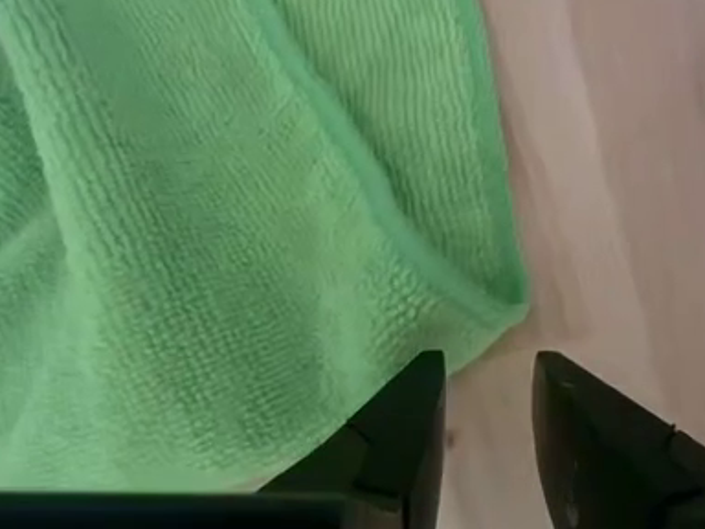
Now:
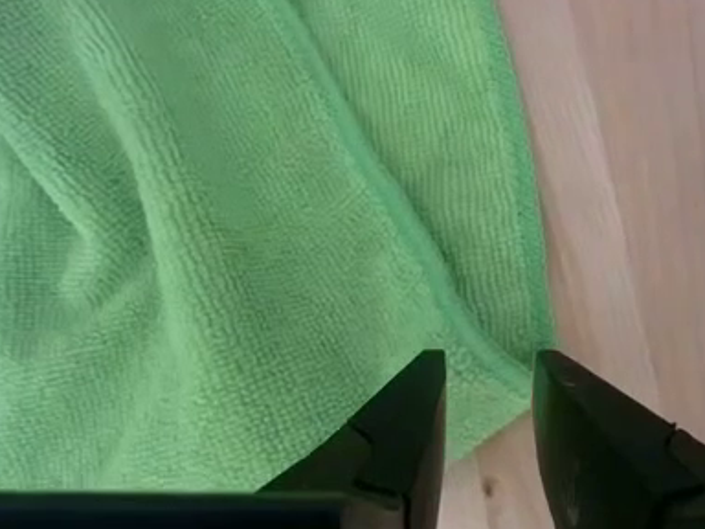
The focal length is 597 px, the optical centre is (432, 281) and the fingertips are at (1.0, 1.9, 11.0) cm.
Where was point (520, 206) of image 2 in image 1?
[475, 108]
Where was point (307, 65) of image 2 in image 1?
out of view
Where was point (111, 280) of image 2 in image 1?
[9, 216]
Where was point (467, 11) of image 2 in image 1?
out of view
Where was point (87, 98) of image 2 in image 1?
out of view
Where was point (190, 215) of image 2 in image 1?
[81, 128]
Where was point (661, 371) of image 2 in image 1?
[647, 293]
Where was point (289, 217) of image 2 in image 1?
[212, 135]
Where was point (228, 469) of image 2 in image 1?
[139, 424]
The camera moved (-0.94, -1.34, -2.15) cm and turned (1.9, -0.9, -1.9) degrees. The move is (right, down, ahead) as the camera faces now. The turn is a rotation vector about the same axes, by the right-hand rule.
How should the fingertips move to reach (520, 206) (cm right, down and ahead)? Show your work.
In image 1: (475, 108)
Lens distortion: small
Without the rotation = (475, 108) rotated by (-1.9, 0.9, 1.9) degrees = (489, 131)
Shift in y = 131 - 206 = -75 px
Pixels from centre = 131 - 281 = -150 px
Depth = (focal length × move down - pixels from centre × move ahead) / shift = (597 × (-1.34) - (-150) × (-2.15)) / (-75) = (-799.98 - 322.5) / (-75) = -1122.48 / (-75) = 15.0 cm
Right of the camera = (x - centre x) × depth / focal length = (520 - 432) × 15.0 / 597 = 2.2 cm
Down from the camera = (y - centre y) × depth / focal length = (206 - 281) × 15.0 / 597 = -1.9 cm
Offset = (right, down, depth) - fingertips = (2.2, -1.9, 15.0) - (1.0, 1.9, 11.0) = (1.2, -3.8, 4.0) cm
Between the fingers? no
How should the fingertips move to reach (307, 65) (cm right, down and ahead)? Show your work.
In image 1: out of view, so can't triangulate
Estimated depth ≈ 16.1 cm
Right of the camera = (x - centre x) × depth / focal length = (307 - 432) × 16.1 / 597 = -3.4 cm
Down from the camera = (y - centre y) × depth / focal length = (65 - 281) × 16.1 / 597 = -5.8 cm
Offset = (right, down, depth) - fingertips = (-3.4, -5.8, 16.1) - (1.0, 1.9, 11.0) = (-4.4, -7.7, 5.1) cm
Between the fingers? no
